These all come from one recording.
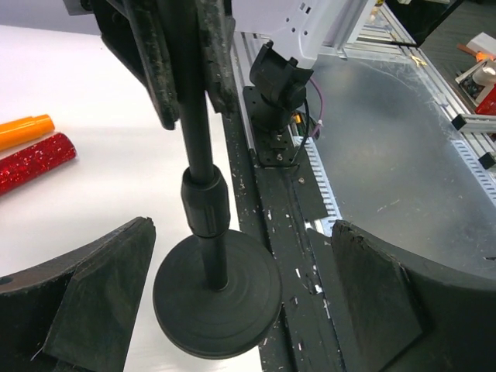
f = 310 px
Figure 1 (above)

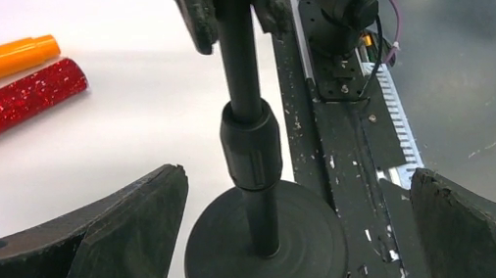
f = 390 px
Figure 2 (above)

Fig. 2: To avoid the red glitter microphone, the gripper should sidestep right.
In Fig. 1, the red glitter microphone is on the left.
